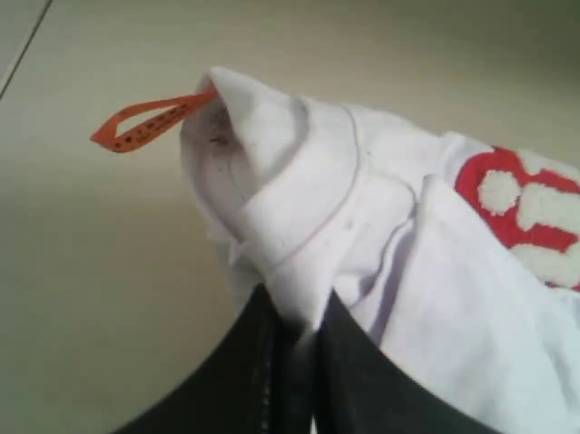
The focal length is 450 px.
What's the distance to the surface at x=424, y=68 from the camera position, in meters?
0.335 m
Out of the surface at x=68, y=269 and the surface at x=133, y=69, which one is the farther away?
the surface at x=133, y=69
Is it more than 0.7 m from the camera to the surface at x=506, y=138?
no
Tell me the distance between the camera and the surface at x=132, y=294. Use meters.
0.262 m
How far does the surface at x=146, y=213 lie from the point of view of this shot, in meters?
0.287 m
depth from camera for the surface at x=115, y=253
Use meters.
0.275 m
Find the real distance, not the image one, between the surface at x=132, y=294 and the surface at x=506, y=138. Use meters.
0.261 m
